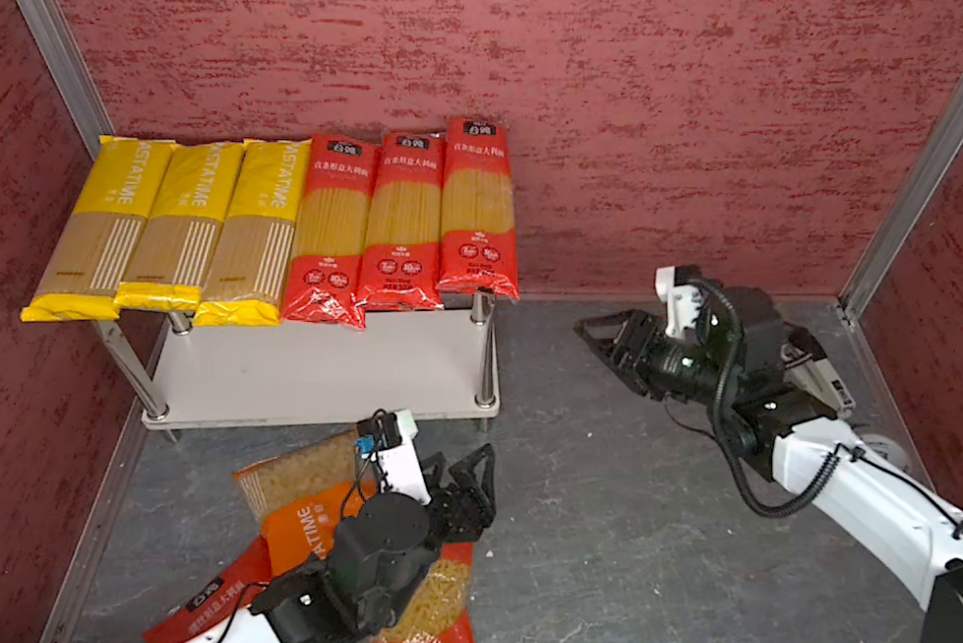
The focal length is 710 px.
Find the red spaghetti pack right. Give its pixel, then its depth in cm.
(480, 222), 79.3 cm
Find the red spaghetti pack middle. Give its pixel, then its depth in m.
(403, 220), 0.787 m
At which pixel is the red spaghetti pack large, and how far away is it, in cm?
(325, 284), 73.2 cm
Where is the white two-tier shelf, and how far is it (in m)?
(402, 364), 1.070 m
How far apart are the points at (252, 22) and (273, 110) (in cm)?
12.3
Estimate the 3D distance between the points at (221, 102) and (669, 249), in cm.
71.7
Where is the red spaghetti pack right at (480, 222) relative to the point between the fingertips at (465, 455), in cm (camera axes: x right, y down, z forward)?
1.6, -25.6, 3.1
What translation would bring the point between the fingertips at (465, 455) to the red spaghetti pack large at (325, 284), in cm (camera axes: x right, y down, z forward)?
-14.4, -18.0, -3.0
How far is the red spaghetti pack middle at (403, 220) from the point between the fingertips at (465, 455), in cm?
26.7
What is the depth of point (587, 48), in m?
0.917
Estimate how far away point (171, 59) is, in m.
0.936
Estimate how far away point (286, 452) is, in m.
1.056
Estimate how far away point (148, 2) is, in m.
0.883
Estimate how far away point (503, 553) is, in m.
0.940
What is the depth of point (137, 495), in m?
1.001
